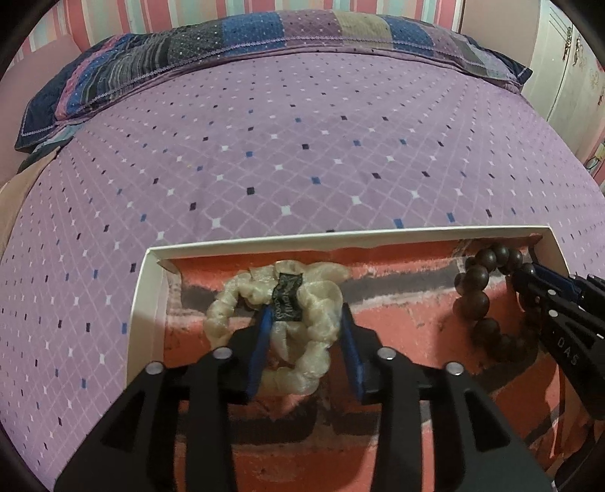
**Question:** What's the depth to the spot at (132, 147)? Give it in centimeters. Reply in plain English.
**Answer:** The distance between the lens and the spot at (132, 147) is 25.0 centimeters.

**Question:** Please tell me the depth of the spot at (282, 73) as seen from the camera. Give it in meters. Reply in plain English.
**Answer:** In this image, the depth of the spot at (282, 73) is roughly 0.355 meters.

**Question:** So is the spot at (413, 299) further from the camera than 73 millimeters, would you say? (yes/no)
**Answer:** Yes.

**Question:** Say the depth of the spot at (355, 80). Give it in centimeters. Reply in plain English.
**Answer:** From where the picture was taken, the spot at (355, 80) is about 33.1 centimeters away.

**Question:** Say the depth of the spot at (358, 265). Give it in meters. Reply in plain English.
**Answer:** The spot at (358, 265) has a depth from the camera of 0.144 meters.

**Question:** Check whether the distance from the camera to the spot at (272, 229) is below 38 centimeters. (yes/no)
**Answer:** Yes.

